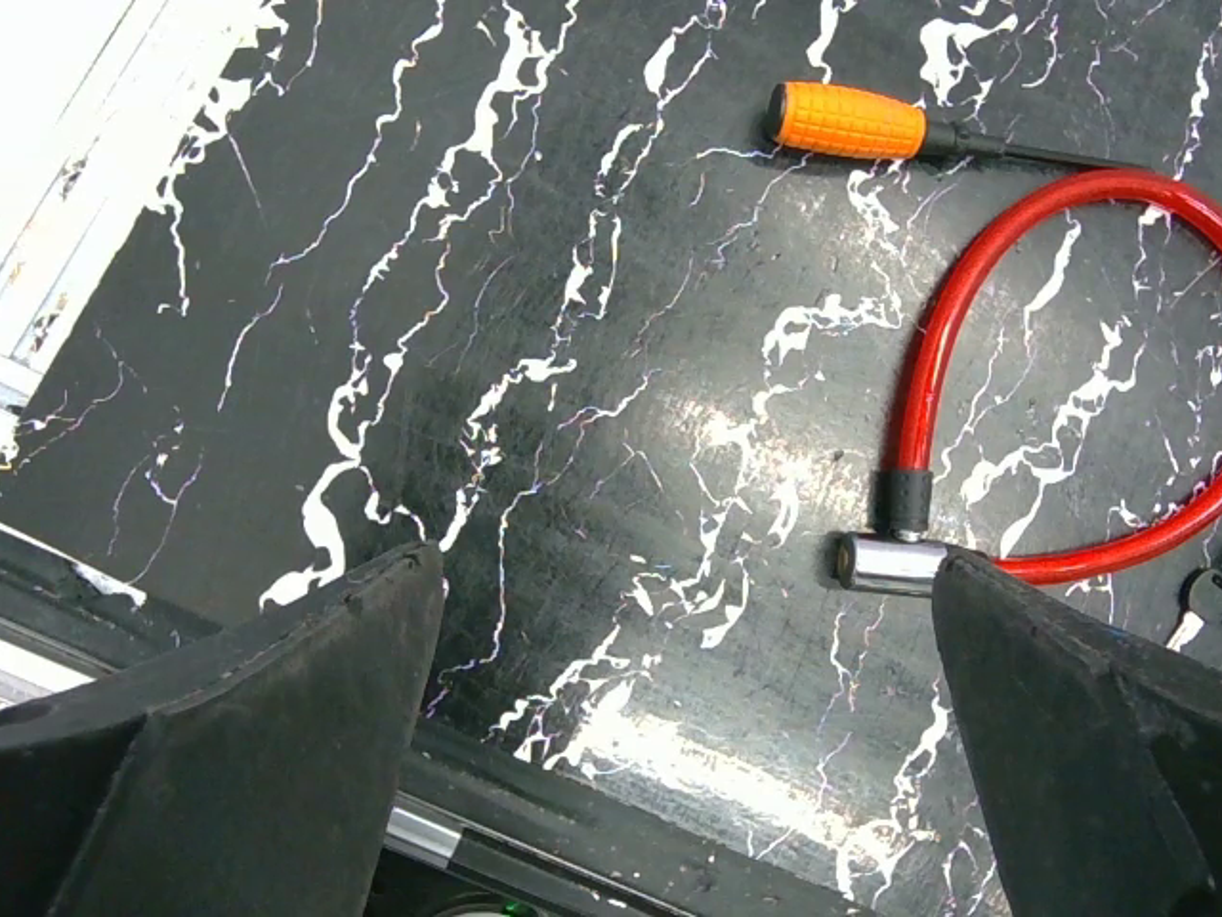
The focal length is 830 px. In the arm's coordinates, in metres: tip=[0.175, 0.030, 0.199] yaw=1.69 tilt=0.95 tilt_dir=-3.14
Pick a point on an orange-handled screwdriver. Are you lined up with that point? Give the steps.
Orange-handled screwdriver: at (827, 119)
Going straight down, the gripper lands at: (613, 537)
Gap right in the picture ≈ 0.083 m
Gap up in the picture ≈ 0.169 m
Picture right, in the arm's axes = (cos(yaw), sin(yaw)) = (cos(1.69), sin(1.69)) = (-0.119, 0.993)
Picture up, in the arm's axes = (-sin(yaw), cos(yaw)) = (-0.993, -0.119)
Move = gap right · picture right + gap up · picture up = 0.083 · (-0.119, 0.993) + 0.169 · (-0.993, -0.119) = (-0.178, 0.062) m
Target = tip + move = (0.175, 0.030) + (-0.178, 0.062) = (-0.003, 0.092) m
Distance to move = √((-0.178)² + 0.062²) = 0.188 m
Lined up (within 0.02 m)? 0.188 ≥ 0.02, so no
